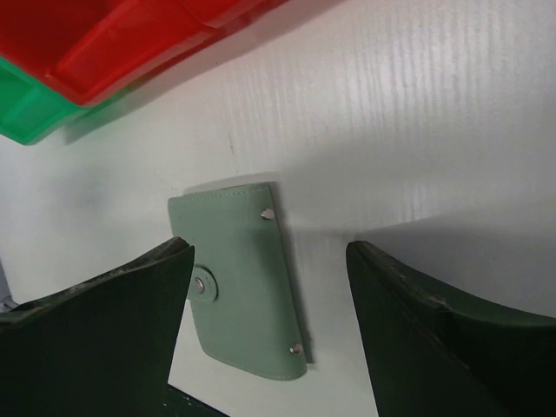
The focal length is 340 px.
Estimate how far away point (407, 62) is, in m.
0.121
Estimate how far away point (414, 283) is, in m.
0.092
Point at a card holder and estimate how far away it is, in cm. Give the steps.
Pixel: (240, 291)
Endpoints: (218, 190), (254, 373)
Size in pixels = sqrt((254 - 218)^2 + (373 - 190)^2) = 187 px
Real size: about 10.2 cm
Depth = focal length * real size / size in pixels = 340 * 10.2 / 187 = 18.5 cm
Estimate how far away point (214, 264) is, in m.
0.186
